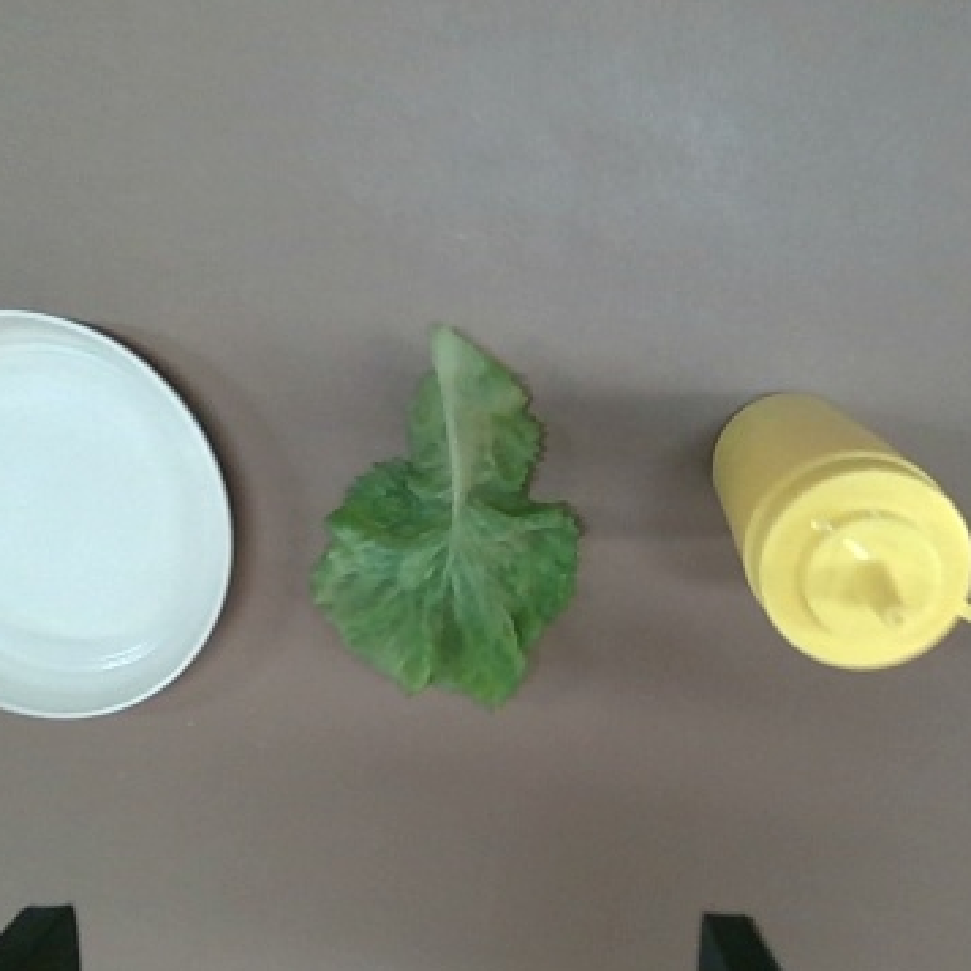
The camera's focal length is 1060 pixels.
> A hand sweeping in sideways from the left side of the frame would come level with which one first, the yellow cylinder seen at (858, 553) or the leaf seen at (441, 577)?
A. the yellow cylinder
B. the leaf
B
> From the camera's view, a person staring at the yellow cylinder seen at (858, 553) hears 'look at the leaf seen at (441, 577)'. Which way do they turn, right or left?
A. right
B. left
B
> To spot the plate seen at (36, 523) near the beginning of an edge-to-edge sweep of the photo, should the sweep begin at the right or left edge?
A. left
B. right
A
